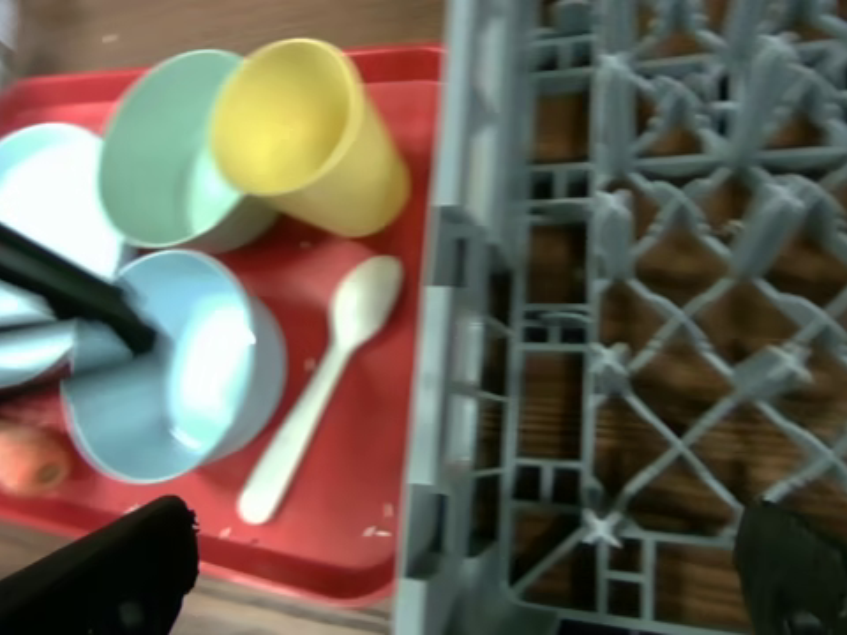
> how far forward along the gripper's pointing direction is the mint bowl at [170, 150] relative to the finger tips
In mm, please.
295 mm.
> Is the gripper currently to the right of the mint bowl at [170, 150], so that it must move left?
Yes.
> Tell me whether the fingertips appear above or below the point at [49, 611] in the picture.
Above.
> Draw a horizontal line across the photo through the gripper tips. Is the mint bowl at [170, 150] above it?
Yes.
